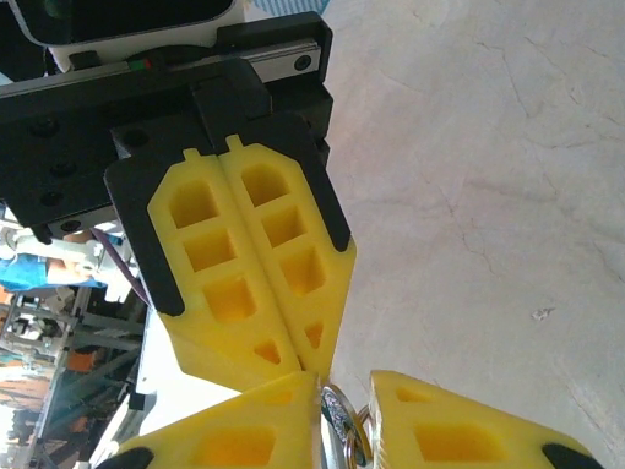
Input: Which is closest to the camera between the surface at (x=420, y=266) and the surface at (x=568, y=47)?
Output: the surface at (x=568, y=47)
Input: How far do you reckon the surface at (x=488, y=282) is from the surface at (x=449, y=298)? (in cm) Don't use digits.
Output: three centimetres
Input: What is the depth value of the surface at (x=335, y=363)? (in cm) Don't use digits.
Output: thirty-five centimetres
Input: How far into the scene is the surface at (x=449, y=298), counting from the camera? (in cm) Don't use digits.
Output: twenty-six centimetres
